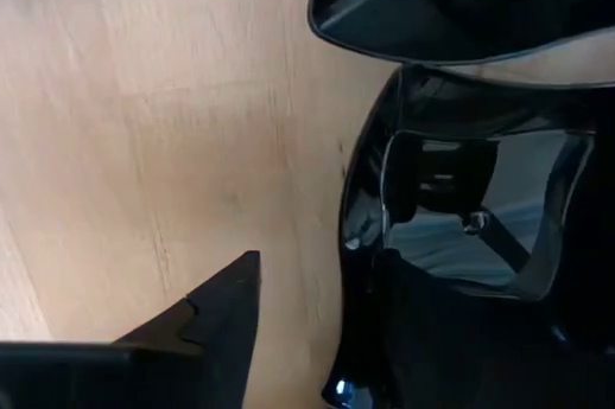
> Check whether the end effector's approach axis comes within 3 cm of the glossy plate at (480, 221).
nope
